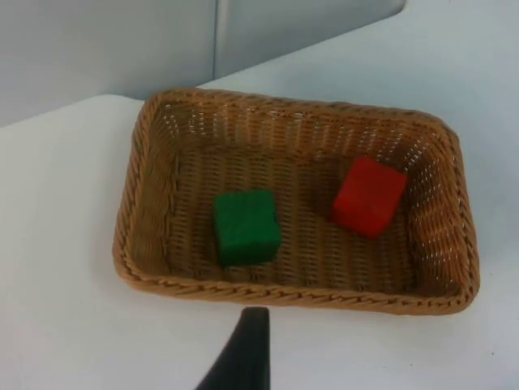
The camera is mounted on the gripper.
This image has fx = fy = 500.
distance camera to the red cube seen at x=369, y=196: 42.8 cm
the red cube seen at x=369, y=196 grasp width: 5.0 cm
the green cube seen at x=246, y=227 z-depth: 40.2 cm
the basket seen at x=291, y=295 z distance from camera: 37.9 cm
